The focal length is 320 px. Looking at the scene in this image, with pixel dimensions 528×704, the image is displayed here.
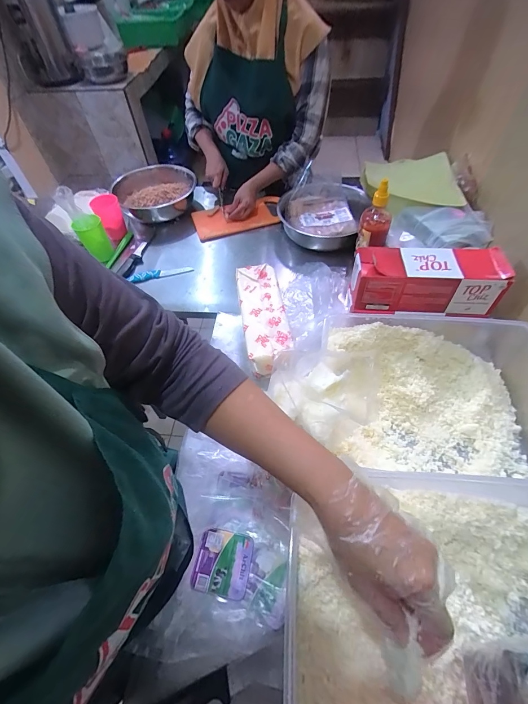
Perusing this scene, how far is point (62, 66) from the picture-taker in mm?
1468

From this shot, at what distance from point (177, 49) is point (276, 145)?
1.608 meters

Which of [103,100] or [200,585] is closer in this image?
[200,585]

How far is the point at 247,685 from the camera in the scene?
40.1cm

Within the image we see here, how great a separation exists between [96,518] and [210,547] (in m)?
0.313

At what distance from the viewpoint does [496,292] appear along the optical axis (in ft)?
1.915

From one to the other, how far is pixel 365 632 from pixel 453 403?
398 mm

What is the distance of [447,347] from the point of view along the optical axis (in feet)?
1.987

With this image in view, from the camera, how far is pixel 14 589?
18.4cm

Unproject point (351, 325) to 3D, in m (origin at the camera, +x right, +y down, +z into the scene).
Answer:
(0.166, -0.050, 0.611)

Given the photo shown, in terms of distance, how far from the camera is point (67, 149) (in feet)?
5.618

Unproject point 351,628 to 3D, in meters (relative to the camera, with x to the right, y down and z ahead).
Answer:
(0.092, 0.290, 0.338)

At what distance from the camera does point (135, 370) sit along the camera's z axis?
29.9 cm

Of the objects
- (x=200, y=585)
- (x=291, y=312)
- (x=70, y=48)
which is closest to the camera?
(x=200, y=585)

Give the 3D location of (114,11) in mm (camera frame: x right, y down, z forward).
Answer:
(-819, -1869, 1771)

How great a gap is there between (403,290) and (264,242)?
47.8 centimetres

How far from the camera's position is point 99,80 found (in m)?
1.470

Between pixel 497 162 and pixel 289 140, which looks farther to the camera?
pixel 289 140

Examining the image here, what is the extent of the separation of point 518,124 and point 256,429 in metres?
0.912

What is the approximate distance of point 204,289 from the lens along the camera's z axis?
2.855 ft

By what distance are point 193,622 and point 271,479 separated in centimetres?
20.8

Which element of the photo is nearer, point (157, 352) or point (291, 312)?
point (157, 352)

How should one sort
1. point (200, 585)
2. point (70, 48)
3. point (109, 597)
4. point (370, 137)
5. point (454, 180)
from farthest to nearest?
point (370, 137)
point (70, 48)
point (454, 180)
point (200, 585)
point (109, 597)
